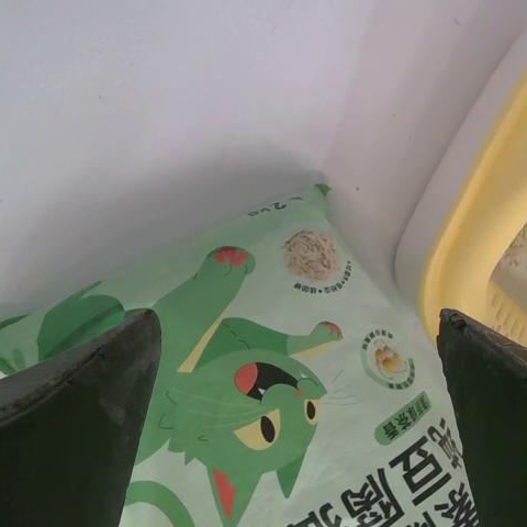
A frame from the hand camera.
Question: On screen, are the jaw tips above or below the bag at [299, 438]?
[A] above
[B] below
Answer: [A]

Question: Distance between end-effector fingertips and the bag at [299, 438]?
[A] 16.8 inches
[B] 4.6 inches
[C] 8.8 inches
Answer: [B]

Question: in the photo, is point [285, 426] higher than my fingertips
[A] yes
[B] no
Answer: [B]

